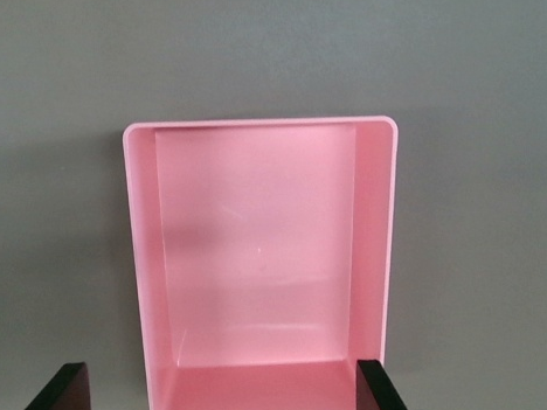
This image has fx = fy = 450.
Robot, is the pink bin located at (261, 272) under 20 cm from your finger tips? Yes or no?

no

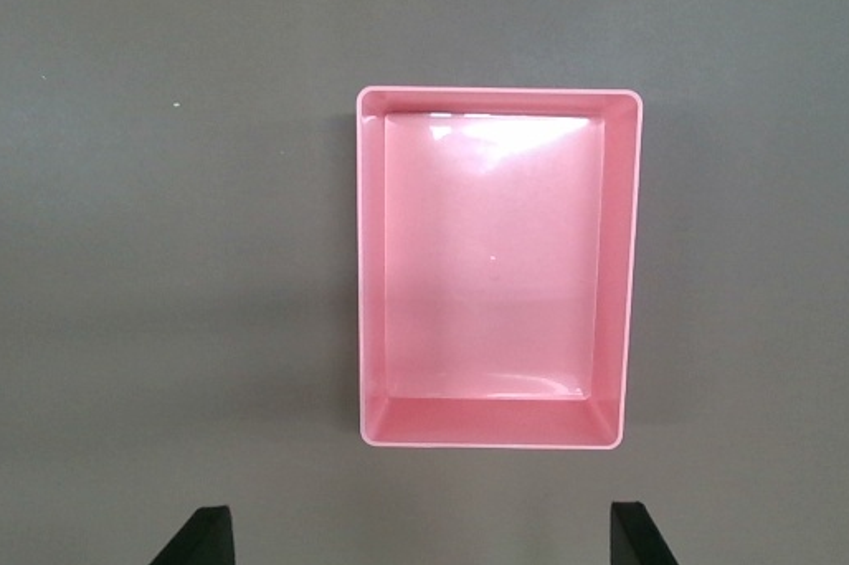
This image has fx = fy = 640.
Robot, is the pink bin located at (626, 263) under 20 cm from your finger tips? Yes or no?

no

